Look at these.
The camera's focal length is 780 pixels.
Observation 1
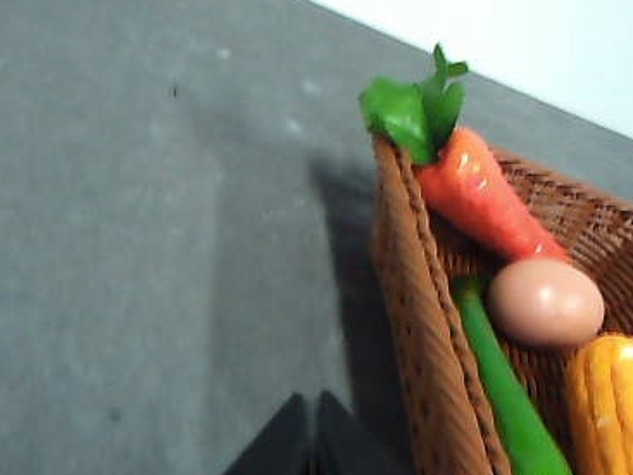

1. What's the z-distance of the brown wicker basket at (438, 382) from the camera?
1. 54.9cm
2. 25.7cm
2. 25.7cm
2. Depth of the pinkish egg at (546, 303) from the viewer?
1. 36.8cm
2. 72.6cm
1. 36.8cm
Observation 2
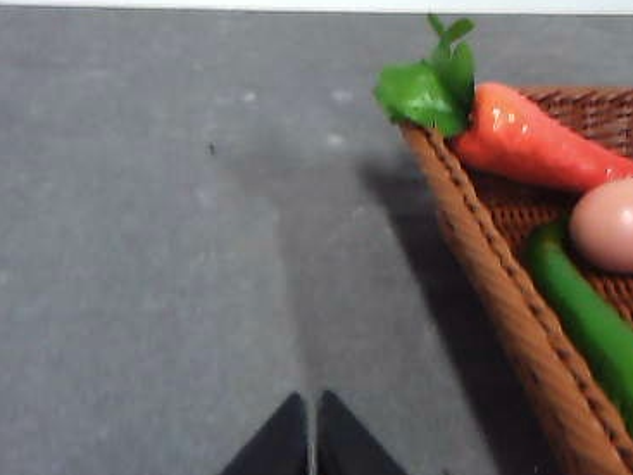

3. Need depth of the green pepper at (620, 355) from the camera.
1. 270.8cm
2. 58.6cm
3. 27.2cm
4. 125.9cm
3. 27.2cm
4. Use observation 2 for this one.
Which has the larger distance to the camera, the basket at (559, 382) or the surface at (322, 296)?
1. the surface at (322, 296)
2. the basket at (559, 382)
1. the surface at (322, 296)
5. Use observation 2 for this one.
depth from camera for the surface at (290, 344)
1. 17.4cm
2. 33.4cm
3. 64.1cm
2. 33.4cm
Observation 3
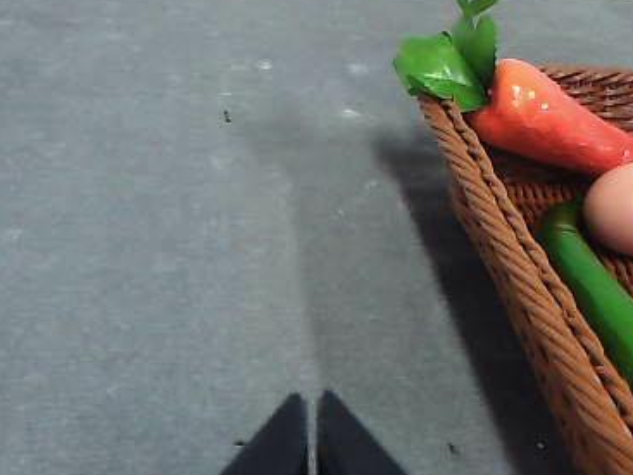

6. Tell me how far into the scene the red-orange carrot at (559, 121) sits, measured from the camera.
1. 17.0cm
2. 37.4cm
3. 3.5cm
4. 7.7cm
2. 37.4cm
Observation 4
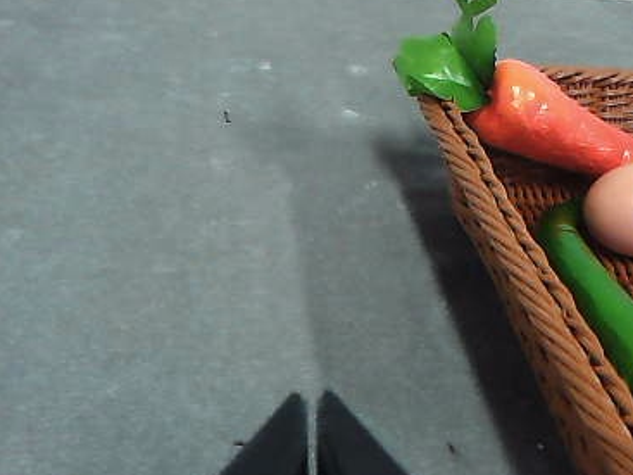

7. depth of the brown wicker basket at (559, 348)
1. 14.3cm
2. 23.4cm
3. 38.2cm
2. 23.4cm
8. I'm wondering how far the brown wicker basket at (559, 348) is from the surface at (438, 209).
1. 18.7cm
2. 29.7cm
1. 18.7cm
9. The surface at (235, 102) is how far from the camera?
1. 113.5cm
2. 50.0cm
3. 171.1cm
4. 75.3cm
2. 50.0cm
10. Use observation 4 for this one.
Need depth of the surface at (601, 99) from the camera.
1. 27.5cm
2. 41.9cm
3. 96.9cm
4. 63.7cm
2. 41.9cm
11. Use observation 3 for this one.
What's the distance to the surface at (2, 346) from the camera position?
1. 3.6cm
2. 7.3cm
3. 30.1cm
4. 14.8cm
3. 30.1cm
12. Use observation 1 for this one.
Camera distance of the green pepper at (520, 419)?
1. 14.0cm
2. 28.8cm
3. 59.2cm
2. 28.8cm
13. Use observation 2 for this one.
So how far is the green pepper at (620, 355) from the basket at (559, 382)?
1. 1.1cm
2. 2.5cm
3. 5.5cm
3. 5.5cm
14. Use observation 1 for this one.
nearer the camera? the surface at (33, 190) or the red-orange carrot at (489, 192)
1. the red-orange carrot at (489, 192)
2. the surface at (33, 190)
2. the surface at (33, 190)
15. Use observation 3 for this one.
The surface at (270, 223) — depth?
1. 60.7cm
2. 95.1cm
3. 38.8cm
3. 38.8cm
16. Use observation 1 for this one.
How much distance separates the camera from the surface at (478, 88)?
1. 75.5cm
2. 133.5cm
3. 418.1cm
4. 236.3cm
1. 75.5cm
